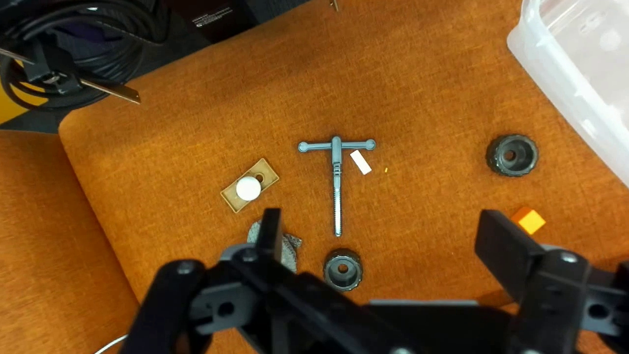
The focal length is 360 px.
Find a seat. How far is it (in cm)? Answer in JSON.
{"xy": [428, 98], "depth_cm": 52.2}
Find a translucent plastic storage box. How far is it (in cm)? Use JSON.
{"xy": [565, 79], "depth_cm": 39.1}
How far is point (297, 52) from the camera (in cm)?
53.8
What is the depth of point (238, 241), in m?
0.562
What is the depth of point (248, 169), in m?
0.547
